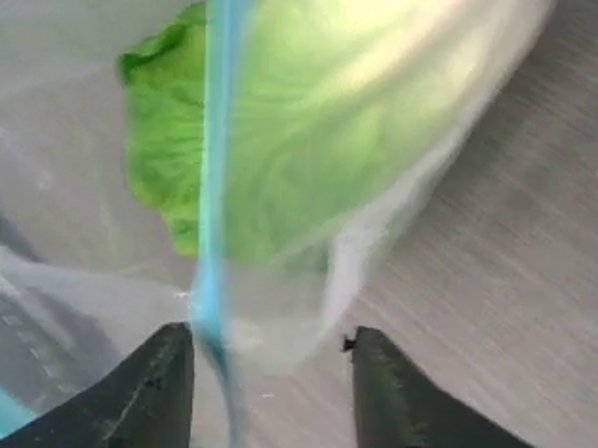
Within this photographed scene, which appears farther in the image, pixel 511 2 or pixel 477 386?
pixel 477 386

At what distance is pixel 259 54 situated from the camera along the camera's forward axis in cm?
25.0

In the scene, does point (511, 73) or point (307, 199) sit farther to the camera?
point (511, 73)

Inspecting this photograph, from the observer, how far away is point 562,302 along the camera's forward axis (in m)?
0.317

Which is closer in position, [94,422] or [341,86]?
[94,422]

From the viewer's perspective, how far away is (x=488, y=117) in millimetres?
334

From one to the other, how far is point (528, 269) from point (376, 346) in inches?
8.52

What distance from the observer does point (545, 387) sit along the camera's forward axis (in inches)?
12.63

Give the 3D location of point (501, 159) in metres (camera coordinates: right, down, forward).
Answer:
(0.089, -0.028, 0.331)

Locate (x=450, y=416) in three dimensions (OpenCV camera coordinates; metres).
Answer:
(0.019, 0.025, 0.095)

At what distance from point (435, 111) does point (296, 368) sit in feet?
0.606

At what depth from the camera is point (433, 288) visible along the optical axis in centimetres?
34.9

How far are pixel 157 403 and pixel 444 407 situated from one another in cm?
4.0

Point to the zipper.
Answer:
(221, 82)

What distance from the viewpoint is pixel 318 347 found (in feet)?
1.243

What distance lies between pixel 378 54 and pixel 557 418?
0.587ft

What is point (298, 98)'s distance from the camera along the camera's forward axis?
249mm

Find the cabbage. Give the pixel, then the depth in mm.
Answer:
(358, 103), 248 mm

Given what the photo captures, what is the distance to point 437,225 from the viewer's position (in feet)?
1.142
